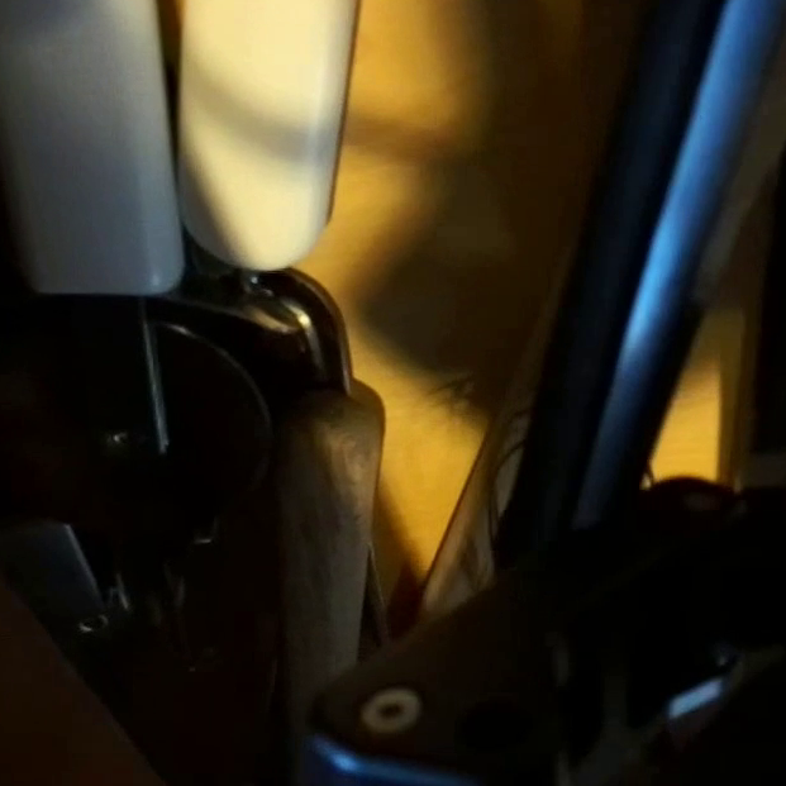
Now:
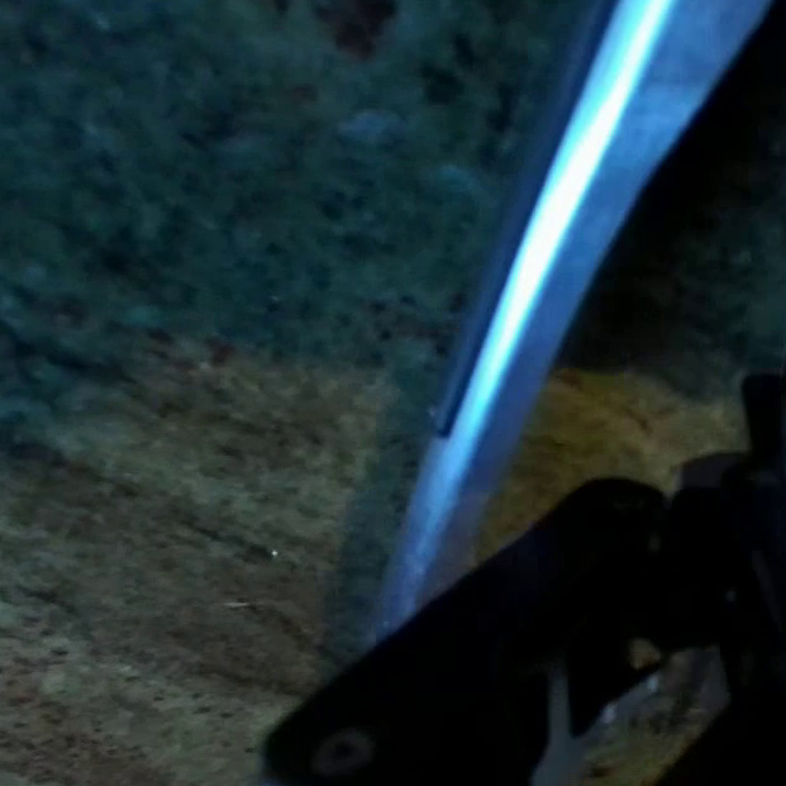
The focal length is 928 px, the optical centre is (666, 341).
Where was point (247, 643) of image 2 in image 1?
out of view
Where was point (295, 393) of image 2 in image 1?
out of view
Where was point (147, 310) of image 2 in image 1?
out of view
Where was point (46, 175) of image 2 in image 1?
out of view
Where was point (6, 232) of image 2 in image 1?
out of view
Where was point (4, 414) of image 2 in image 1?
out of view
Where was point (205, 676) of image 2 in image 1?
out of view
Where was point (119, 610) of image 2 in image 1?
out of view
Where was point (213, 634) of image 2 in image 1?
out of view
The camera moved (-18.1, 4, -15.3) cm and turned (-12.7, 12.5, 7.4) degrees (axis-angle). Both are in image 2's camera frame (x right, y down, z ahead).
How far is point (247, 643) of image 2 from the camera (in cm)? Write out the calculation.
Same point in image 1: out of view, so can't triangulate
Depth ≈ 21.7 cm
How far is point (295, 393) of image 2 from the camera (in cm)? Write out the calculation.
Same point in image 1: out of view, so can't triangulate
Depth ≈ 16.5 cm
